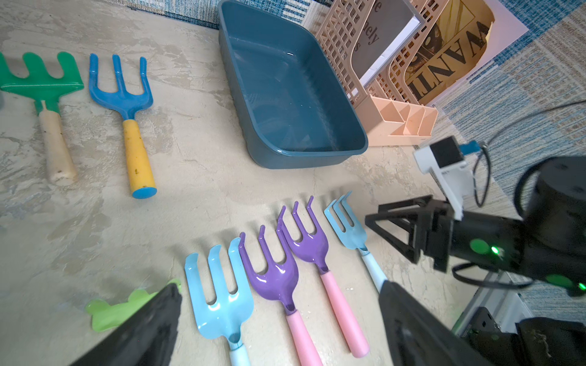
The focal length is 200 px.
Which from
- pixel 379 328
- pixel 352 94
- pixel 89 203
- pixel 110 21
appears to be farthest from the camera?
pixel 352 94

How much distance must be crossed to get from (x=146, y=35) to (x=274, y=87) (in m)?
0.248

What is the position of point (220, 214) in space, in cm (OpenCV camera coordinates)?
(-8.8, 4.7, 28.1)

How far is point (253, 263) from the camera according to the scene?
272 mm

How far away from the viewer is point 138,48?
0.351 meters

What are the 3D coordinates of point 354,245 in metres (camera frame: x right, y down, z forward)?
(0.121, 0.111, 0.355)

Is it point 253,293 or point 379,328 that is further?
point 379,328

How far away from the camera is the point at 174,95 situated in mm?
339

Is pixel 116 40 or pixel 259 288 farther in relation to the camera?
pixel 116 40

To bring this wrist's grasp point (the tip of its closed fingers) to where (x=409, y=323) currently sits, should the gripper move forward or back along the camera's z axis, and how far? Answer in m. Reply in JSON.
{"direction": "back", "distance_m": 0.019}

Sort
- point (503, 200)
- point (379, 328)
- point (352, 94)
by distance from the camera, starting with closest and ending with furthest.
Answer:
point (379, 328) → point (352, 94) → point (503, 200)

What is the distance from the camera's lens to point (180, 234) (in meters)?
0.248

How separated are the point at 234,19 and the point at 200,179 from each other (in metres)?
0.331

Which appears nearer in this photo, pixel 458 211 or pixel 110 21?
pixel 458 211

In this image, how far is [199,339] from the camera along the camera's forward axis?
21.3cm

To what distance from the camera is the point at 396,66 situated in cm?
58.8

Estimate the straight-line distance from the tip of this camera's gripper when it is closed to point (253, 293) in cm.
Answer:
18.7

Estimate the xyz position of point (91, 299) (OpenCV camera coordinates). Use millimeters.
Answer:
(-182, 107, 192)

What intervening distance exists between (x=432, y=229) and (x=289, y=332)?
215 millimetres

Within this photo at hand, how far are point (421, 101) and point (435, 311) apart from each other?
0.508 meters

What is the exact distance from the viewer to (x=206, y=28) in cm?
45.4

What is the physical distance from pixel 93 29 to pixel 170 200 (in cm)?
30.1

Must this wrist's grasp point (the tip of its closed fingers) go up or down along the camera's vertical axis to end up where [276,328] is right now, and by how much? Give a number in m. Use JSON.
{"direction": "down", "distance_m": 0.121}

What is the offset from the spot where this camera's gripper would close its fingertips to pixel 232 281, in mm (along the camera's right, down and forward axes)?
(-64, 68, 155)

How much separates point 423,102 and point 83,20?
772 millimetres

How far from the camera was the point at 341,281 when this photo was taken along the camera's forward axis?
1.044 ft

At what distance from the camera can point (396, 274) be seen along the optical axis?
373 mm
